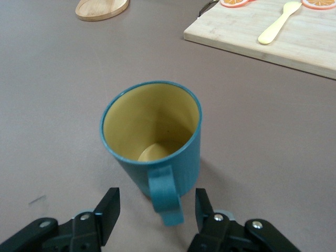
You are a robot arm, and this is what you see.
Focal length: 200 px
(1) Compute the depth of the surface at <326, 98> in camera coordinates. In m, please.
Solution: 0.269 m.
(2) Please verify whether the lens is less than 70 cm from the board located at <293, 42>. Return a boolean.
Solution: True
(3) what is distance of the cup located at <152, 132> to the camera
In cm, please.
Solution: 23.0 cm.
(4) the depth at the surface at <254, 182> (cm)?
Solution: 21.5 cm.
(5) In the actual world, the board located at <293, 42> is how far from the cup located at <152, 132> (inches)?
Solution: 10.9 in.
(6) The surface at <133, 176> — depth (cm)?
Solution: 16.4 cm.
